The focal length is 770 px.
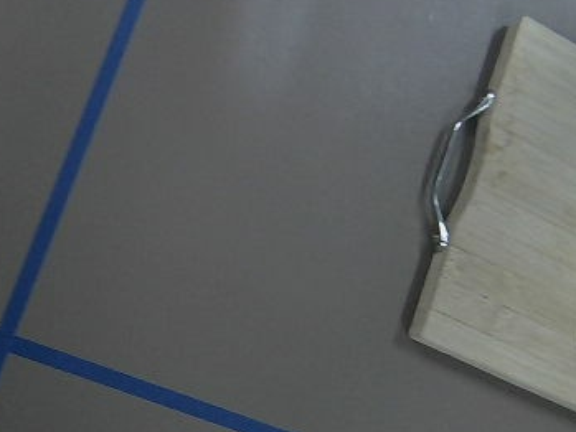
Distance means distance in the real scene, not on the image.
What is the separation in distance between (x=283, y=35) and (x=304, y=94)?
0.134ft

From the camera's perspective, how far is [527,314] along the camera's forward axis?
0.524m

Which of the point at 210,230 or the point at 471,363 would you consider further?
the point at 471,363

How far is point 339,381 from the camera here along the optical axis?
0.489 m

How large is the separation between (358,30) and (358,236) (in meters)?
0.138

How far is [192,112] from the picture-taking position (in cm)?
47.4

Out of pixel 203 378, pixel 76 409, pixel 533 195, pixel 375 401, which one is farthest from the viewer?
pixel 533 195

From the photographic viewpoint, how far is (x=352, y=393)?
49.1 cm

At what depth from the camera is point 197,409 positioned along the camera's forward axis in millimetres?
454

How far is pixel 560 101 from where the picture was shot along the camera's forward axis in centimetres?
55.3

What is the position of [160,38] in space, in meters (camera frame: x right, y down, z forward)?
(-0.079, -0.110, 0.472)

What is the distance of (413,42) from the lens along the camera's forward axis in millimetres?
535

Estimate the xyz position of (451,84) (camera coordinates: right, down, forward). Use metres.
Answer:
(0.111, -0.090, 0.541)

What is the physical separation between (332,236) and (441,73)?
0.141 m

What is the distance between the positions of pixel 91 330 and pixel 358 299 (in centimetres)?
17.1

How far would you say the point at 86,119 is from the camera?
17.72 inches

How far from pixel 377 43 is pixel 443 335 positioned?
19.8cm

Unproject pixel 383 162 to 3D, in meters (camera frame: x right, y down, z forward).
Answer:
(0.063, -0.035, 0.517)

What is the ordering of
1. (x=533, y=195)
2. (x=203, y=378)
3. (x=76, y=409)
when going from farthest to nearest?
(x=533, y=195) → (x=203, y=378) → (x=76, y=409)

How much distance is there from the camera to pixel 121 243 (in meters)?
0.449

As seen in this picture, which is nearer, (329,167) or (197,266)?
(197,266)

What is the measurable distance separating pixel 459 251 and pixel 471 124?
0.298 ft

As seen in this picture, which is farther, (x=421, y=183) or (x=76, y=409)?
(x=421, y=183)
